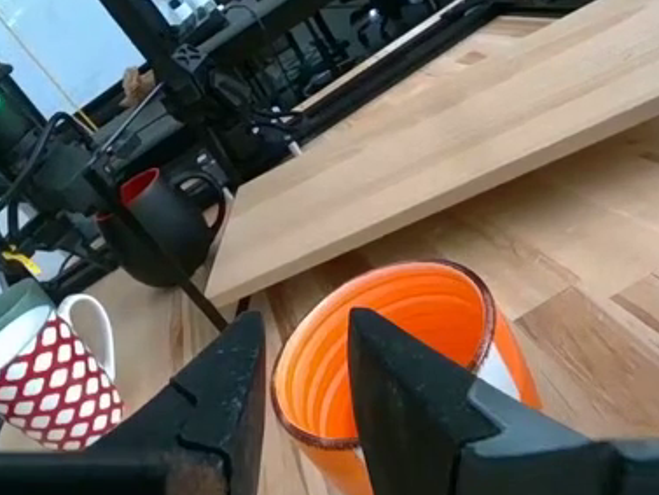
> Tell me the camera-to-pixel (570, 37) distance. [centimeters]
Maybe 47.8 cm.
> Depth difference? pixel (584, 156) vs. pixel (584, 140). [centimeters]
Depth difference is 5.5 cm.
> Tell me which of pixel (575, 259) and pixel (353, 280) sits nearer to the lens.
Pixel (353, 280) sits closer.
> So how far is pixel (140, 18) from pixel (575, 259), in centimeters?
~51.8 cm
